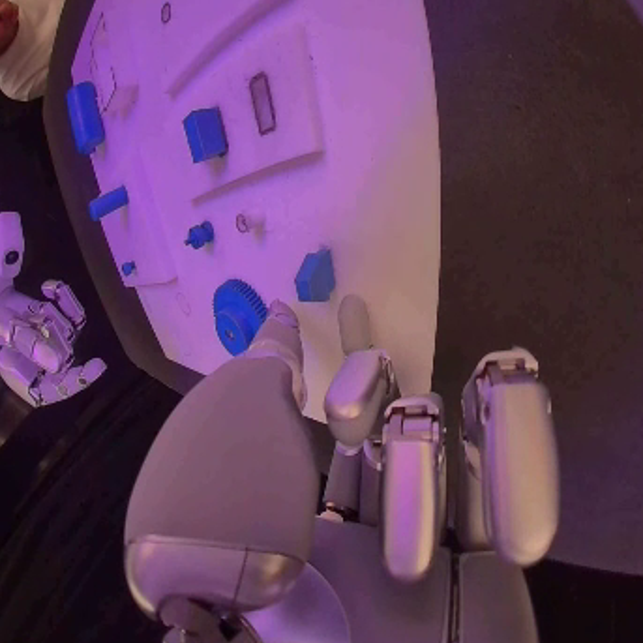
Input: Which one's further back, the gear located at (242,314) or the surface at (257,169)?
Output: the gear located at (242,314)
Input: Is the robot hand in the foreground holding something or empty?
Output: It looks empty.
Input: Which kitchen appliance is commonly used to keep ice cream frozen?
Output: A freezer
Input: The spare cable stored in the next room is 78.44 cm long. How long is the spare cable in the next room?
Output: 78.44 cm
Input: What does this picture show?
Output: A robotic hand reaches toward a pale table with several blue parts and shallow white boards on it, with another robotic hand off to the left.
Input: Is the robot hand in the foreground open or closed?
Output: It is open.
